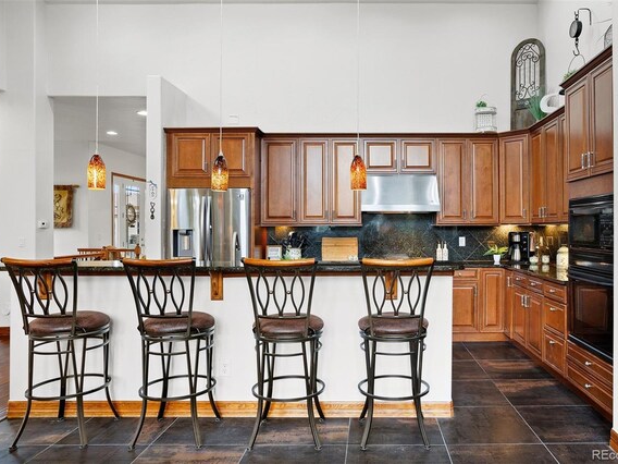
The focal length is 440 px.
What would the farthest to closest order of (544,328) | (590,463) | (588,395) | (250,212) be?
(250,212) → (544,328) → (588,395) → (590,463)

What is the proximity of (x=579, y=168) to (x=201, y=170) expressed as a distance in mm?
3663

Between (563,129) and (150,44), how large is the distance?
4725 millimetres

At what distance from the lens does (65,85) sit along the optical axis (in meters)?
5.40

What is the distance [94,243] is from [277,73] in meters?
4.88

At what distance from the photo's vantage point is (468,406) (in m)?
3.19

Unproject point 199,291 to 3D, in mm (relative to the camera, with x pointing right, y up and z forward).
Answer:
(-763, -414, 3101)

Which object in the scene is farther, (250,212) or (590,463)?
(250,212)

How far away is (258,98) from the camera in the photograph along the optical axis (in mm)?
5508

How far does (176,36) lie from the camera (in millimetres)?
5493

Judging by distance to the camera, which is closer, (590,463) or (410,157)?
(590,463)

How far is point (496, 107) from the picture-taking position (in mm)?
5394

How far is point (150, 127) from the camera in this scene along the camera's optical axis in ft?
15.9

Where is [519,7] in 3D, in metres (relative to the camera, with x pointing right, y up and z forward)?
(2.58, 2.75, 5.39)

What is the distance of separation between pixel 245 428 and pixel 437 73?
15.0ft

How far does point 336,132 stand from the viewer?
5.41 m

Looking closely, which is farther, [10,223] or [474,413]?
[10,223]

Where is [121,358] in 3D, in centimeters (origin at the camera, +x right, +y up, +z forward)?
(-130, -88, 308)

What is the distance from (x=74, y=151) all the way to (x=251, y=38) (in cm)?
437

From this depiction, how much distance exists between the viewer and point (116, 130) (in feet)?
22.9

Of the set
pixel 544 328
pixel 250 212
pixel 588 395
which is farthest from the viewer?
pixel 250 212

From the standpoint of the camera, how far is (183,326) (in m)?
2.69

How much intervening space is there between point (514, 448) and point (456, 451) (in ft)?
1.16
